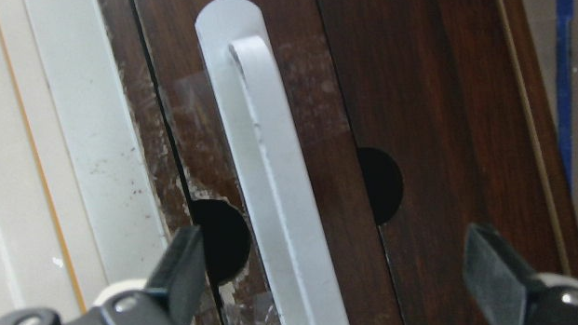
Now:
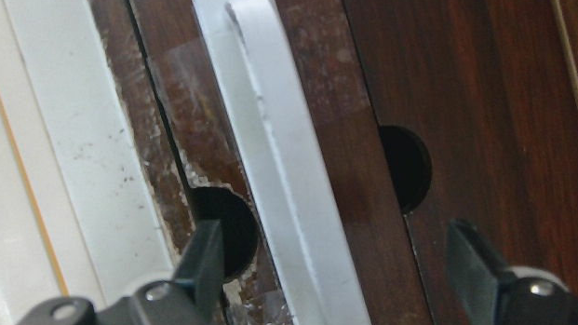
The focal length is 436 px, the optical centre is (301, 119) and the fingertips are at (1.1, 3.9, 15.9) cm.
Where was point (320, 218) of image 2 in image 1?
[306, 226]
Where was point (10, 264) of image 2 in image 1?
[29, 266]
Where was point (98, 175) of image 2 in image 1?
[110, 188]
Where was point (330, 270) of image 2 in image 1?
[314, 272]
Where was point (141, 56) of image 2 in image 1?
[152, 85]
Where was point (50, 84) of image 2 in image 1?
[72, 107]
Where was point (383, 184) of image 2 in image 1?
[361, 199]
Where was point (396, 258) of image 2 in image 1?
[371, 264]
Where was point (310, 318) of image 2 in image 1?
[295, 317]
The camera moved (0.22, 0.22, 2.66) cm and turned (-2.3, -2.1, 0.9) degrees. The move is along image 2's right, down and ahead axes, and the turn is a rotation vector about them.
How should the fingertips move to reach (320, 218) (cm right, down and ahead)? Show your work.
Same point in image 1: (306, 226)
Lens distortion: small
Corrected for the turn = (306, 226) rotated by (2.3, 2.1, -0.9) degrees = (323, 208)
Disparity in y = 208 - 218 = -10 px
Pixels from centre = 208 - 119 = 89 px
Depth = (focal length * move down - pixels from centre * move ahead) / disparity = (436 * 0.22 - 89 * 2.66) / (-10) = (95.92 - 236.74) / (-10) = -140.82 / (-10) = 14.1 cm
Right of the camera = (x - centre x) * depth / focal length = (320 - 301) * 14.1 / 436 = 0.6 cm
Down from the camera = (y - centre y) * depth / focal length = (218 - 119) * 14.1 / 436 = 3.2 cm
Offset = (right, down, depth) - fingertips = (0.6, 3.2, 14.1) - (1.1, 3.9, 15.9) = (-0.5, -0.7, -1.8) cm
Would closing now pinch that exact spot? maybe
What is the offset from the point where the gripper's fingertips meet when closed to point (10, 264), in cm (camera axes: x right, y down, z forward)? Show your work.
Same point in image 1: (29, 266)
Lens distortion: small
Corrected for the turn = (29, 266) rotated by (2.3, 2.1, -0.9) degrees = (56, 248)
Disparity in x = 56 - 10 = 46 px
Pixels from centre = 56 - 301 = -245 px
Depth = (focal length * move right - pixels from centre * move ahead) / disparity = (436 * 0.22 - (-245) * 2.66) / 46 = (95.92 - (-651.7)) / 46 = 747.62 / 46 = 16.3 cm
Right of the camera = (x - centre x) * depth / focal length = (10 - 301) * 16.3 / 436 = -10.9 cm
Down from the camera = (y - centre y) * depth / focal length = (264 - 119) * 16.3 / 436 = 5.4 cm
Offset = (right, down, depth) - fingertips = (-10.9, 5.4, 16.3) - (1.1, 3.9, 15.9) = (-12.0, 1.5, 0.4) cm
Would closing now pinch that exact spot? no
